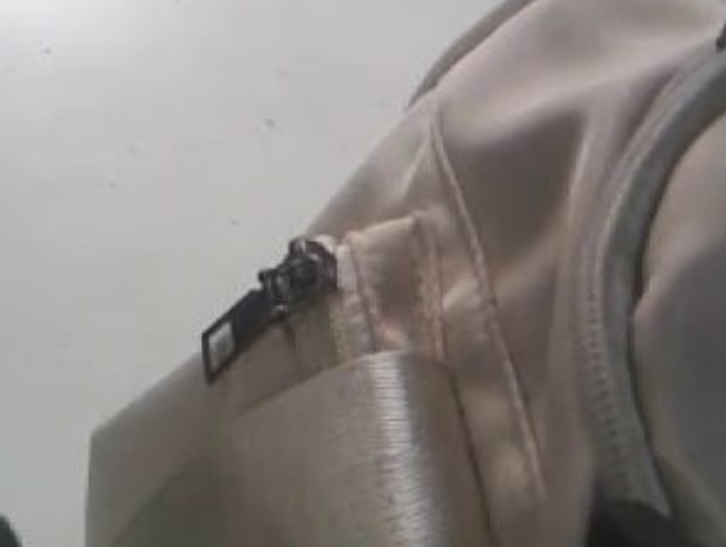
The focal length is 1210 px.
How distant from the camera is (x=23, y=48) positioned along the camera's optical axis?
1.539ft

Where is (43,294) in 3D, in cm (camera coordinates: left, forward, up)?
(10.6, 39.7, -0.7)

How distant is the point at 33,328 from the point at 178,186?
0.09 metres

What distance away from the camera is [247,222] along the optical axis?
43.9 centimetres

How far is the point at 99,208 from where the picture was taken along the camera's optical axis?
427 mm

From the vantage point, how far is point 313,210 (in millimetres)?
451

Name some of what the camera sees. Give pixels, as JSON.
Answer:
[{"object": "satin strap", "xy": [328, 454]}]

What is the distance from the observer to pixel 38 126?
1.459 feet

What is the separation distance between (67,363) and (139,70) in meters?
0.14

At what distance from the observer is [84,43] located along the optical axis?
0.48m

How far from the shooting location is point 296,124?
47.9 centimetres

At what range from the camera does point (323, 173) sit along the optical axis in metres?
0.46

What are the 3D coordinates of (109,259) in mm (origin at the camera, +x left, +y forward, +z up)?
(87, 412, 5)

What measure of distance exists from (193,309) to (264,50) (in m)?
0.14
